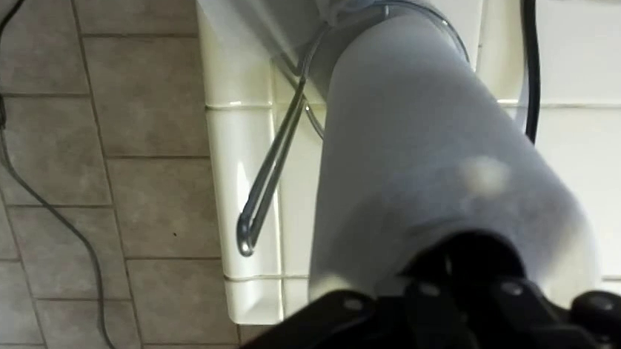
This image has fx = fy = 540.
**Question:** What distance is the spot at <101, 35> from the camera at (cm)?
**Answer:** 135.2 cm.

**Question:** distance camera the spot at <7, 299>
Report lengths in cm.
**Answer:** 166.9 cm.

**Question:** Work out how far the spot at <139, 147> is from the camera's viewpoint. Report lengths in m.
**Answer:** 1.449 m.

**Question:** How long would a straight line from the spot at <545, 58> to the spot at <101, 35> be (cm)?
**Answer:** 119.3 cm.

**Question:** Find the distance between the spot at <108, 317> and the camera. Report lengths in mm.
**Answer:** 1655 mm.

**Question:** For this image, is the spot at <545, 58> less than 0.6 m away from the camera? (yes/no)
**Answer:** Yes.

